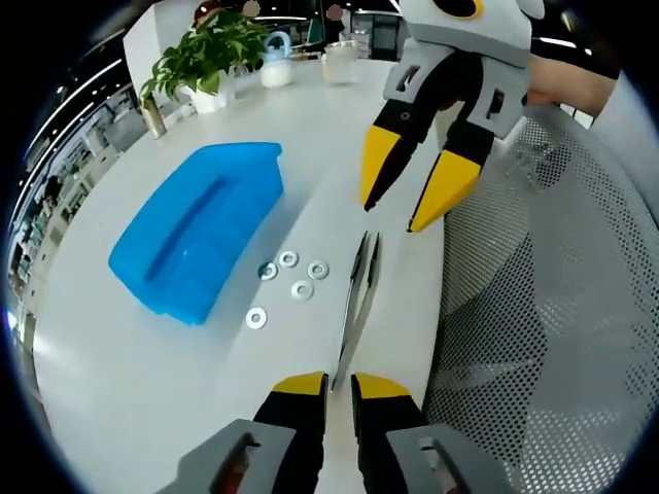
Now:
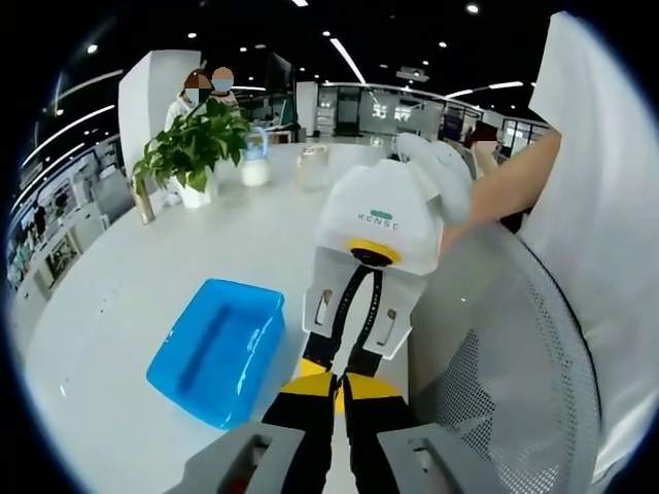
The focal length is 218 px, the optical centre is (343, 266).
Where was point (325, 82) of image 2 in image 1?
[359, 10]
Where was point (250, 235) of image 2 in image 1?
[263, 121]
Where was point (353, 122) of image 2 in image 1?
[391, 50]
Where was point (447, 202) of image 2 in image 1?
moved
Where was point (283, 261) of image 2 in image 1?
[296, 137]
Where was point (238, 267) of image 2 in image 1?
hidden
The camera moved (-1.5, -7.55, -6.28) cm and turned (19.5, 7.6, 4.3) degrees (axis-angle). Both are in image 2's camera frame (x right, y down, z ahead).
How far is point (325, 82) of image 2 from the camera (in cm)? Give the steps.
In image 1: (359, 10)
Lens distortion: too large to triangulate
Depth by eye: about 393.5 cm
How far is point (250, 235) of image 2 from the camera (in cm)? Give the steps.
In image 1: (263, 121)
Lens distortion: too large to triangulate
Depth by eye: about 43.9 cm
